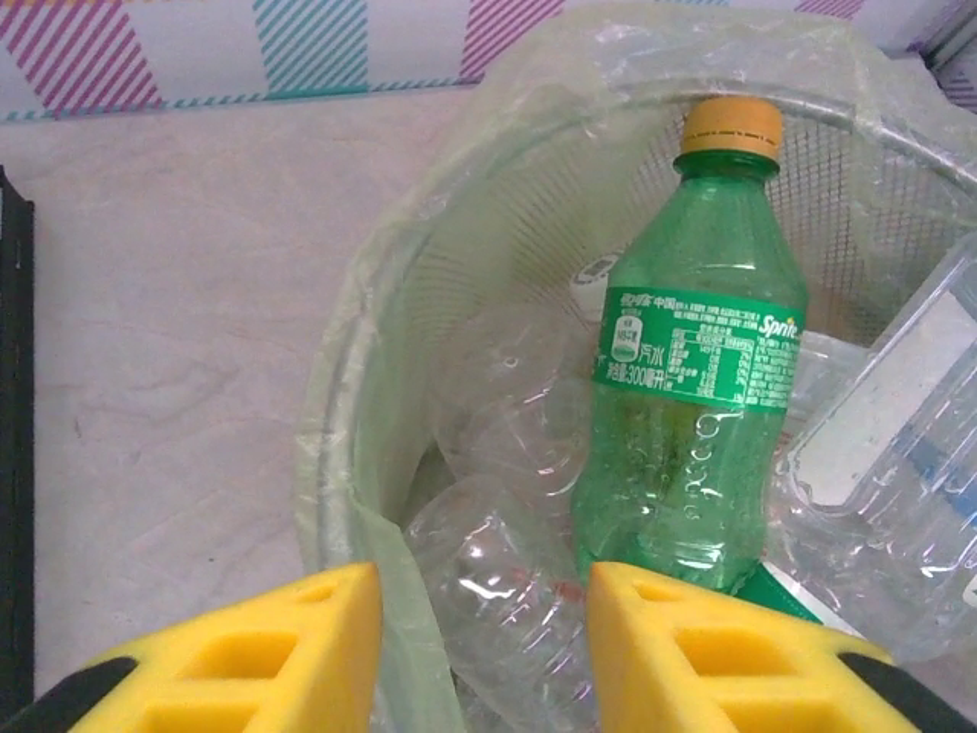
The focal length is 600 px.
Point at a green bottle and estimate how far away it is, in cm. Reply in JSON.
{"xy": [707, 293], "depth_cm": 16.9}
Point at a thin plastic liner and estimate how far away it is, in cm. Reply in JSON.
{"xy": [554, 168], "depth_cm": 18.5}
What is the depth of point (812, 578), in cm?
18.8
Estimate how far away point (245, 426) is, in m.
0.407
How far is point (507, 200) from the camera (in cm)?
18.2
